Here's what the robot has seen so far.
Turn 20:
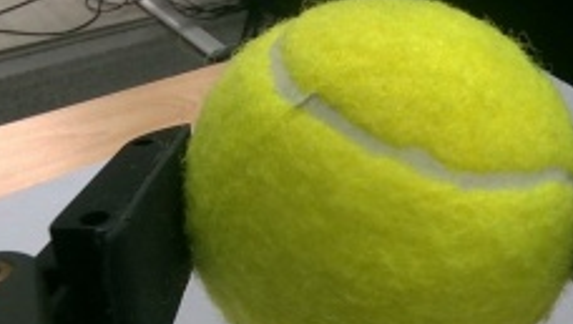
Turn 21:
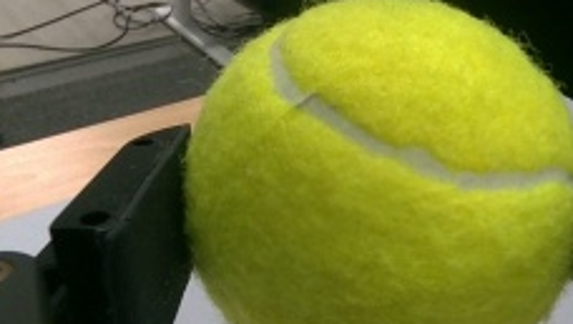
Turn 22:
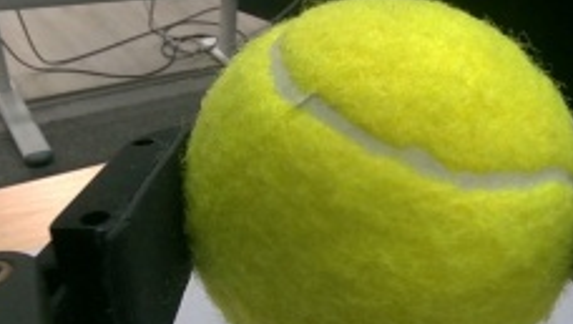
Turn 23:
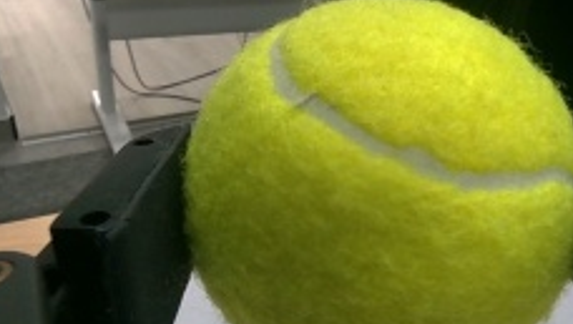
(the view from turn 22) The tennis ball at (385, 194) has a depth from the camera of 2.9 inches.
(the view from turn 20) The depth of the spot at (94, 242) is 3.0 inches.
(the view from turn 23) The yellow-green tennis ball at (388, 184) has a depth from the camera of 2.9 inches.
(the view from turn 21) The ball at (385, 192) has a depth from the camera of 2.9 inches.
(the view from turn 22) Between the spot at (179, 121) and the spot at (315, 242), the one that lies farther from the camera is the spot at (179, 121).
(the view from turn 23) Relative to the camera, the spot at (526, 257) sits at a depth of 3.0 inches.
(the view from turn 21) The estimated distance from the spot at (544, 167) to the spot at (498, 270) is 0.7 inches.
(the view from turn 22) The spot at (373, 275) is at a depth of 2.9 inches.
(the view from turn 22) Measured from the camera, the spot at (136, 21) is 95.1 inches away.
